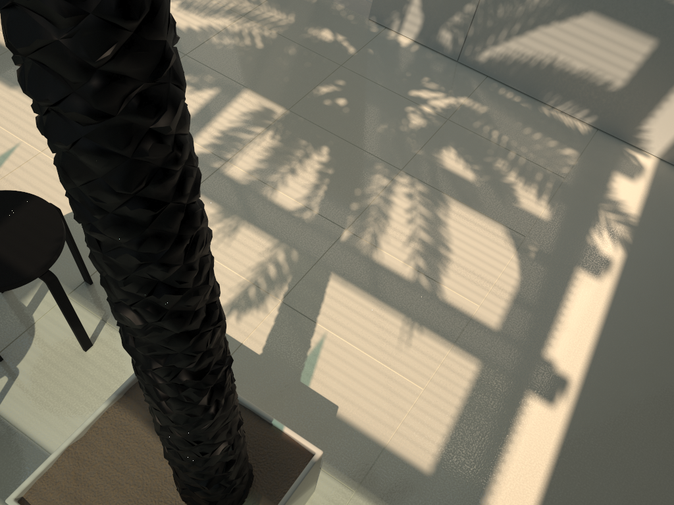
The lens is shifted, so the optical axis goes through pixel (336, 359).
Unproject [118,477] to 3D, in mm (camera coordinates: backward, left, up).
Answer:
(-2617, 995, -541)

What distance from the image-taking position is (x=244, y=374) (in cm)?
362

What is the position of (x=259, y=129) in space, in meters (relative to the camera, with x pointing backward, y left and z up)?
(-4.75, 0.64, 1.90)

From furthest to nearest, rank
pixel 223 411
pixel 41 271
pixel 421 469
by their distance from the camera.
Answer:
pixel 421 469 > pixel 41 271 > pixel 223 411

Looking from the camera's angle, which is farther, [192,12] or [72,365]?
[192,12]

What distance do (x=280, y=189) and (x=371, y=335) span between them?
4.77ft

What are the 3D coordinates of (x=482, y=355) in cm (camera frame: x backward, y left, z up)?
(-387, -98, 3)

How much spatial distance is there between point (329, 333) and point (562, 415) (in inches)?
63.1

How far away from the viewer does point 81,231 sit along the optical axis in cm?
405

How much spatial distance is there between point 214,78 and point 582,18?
314 cm

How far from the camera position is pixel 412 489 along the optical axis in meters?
3.36

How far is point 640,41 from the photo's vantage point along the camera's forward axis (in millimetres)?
4651

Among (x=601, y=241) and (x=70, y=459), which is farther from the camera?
(x=601, y=241)

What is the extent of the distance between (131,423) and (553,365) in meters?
2.71

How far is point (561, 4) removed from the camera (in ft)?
15.7

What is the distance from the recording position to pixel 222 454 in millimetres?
2011

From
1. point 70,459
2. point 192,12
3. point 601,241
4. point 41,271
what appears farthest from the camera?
point 192,12

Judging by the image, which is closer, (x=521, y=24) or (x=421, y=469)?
(x=421, y=469)

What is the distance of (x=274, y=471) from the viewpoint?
8.81ft

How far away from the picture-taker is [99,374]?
11.5 feet

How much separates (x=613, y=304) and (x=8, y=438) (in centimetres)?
410

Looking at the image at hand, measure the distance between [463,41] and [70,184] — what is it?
5.38 m

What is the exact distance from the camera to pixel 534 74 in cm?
520
